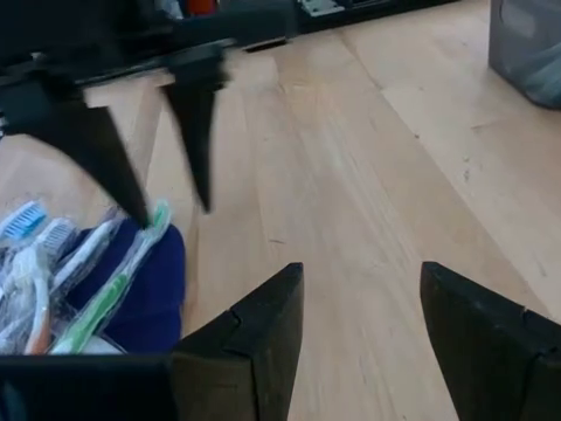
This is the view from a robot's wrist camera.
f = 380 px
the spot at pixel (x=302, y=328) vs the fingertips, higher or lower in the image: Lower.
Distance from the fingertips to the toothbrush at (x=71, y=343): 7 inches.
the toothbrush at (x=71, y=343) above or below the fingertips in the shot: Below.
